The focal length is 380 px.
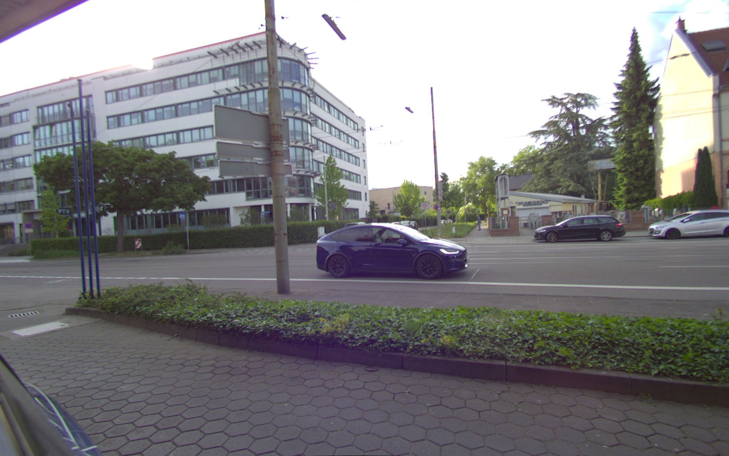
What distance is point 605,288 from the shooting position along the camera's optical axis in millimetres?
8634

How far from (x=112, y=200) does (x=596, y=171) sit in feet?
200

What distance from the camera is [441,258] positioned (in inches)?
439

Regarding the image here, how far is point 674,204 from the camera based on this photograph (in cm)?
2971

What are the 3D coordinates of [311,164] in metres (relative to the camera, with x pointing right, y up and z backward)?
(-5.53, 7.07, -44.34)

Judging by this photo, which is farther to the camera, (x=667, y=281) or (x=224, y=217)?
(x=224, y=217)

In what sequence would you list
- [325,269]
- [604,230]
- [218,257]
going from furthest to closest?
[218,257] → [604,230] → [325,269]

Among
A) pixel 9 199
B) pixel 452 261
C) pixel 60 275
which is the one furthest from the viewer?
pixel 9 199

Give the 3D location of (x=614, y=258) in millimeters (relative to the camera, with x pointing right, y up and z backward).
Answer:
(8792, -1072, -13004)

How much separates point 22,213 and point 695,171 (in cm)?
7315

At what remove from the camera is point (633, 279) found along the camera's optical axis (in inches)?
372

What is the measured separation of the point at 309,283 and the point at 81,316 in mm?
5822

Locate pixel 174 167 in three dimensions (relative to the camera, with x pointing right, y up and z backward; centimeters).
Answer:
(-1509, 472, -3098)

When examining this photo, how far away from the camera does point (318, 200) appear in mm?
42044

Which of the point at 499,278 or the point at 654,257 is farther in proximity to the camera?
the point at 654,257

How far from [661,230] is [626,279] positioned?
16.0m

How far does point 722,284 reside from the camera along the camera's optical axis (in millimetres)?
8396

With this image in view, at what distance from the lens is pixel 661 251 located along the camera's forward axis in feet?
47.6

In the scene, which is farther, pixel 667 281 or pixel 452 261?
pixel 452 261

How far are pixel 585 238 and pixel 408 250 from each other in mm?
16439

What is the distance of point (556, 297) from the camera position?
756 centimetres

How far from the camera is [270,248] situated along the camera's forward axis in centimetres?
3192

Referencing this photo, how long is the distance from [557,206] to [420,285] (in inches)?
1415
